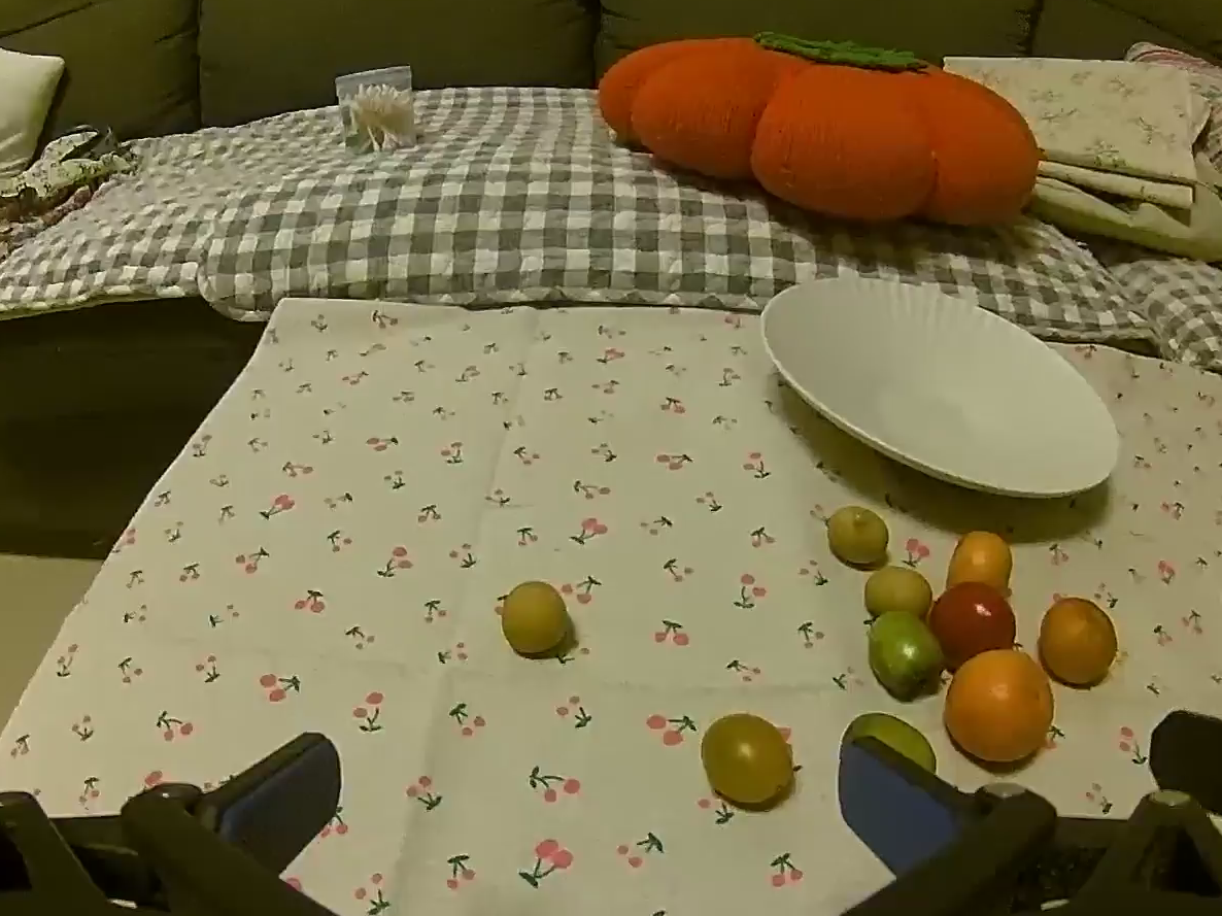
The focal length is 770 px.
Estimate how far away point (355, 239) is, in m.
0.48
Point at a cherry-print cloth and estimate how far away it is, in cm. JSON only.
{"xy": [316, 569], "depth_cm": 31.9}
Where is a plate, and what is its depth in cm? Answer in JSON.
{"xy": [928, 378], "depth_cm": 41.9}
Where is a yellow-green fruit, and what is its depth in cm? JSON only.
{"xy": [534, 610], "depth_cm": 28.1}
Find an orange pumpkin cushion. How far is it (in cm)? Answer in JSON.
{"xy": [871, 145], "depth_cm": 42.0}
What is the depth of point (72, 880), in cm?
6.3
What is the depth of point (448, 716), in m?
0.27
